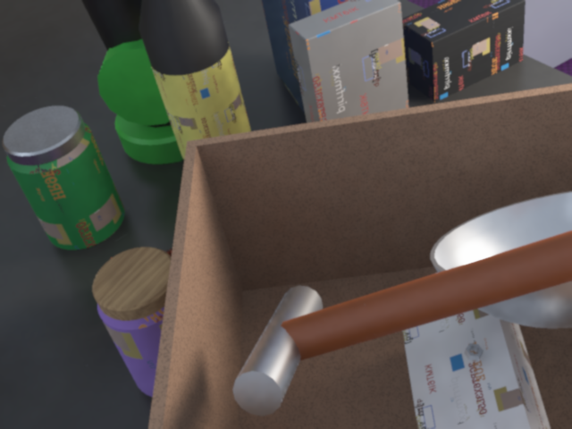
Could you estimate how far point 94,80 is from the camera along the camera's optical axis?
1002 millimetres

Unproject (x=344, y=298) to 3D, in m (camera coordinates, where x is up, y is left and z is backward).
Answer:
(-0.073, -0.051, -0.651)

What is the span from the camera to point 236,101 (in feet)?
2.389

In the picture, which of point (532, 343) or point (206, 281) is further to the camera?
point (532, 343)

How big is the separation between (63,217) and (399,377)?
354 millimetres

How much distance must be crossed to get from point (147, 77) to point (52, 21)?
0.465m

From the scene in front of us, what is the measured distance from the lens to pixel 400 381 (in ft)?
1.909

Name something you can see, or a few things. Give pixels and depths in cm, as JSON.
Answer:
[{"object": "jar", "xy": [63, 177], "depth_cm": 69.5}, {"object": "hammer", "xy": [390, 314], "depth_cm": 41.0}]

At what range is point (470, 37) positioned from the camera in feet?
2.650

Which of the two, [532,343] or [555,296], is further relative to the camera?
[532,343]

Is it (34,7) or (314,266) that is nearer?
(314,266)

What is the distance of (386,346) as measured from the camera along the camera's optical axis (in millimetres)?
608

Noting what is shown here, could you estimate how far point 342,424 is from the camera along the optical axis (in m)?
0.564

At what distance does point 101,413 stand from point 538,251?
38.7 centimetres

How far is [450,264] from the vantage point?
1.664ft

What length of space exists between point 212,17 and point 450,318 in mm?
339

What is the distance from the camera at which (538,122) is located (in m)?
0.556

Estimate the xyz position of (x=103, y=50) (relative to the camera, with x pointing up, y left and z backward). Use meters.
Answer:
(0.230, 0.257, -1.059)
